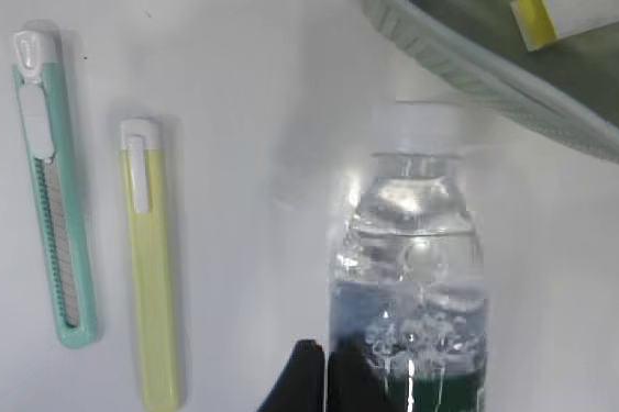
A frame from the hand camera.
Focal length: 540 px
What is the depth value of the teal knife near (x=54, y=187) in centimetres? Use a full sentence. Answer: The distance from the camera to the teal knife near (x=54, y=187) comes out to 21.5 centimetres.
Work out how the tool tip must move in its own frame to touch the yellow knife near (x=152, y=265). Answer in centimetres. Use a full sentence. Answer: In the gripper's own frame, the offset from the fingertips to the yellow knife near (x=152, y=265) is 6.8 centimetres left, 2.7 centimetres down and 10.1 centimetres forward.
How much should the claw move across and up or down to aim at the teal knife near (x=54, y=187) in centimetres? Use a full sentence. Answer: The end effector points straight at the teal knife near (x=54, y=187) after shifting 10.4 centimetres left and 0.4 centimetres up.
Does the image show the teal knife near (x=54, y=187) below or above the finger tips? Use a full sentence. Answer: In the image, the teal knife near (x=54, y=187) is above the finger tips.
